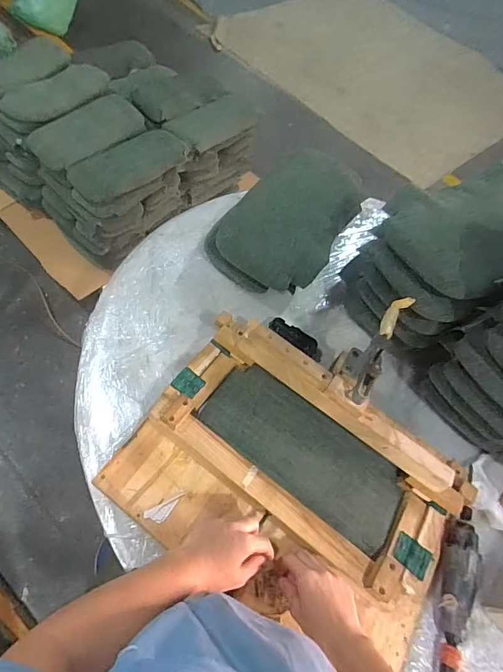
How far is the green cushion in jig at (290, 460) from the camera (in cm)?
71.4
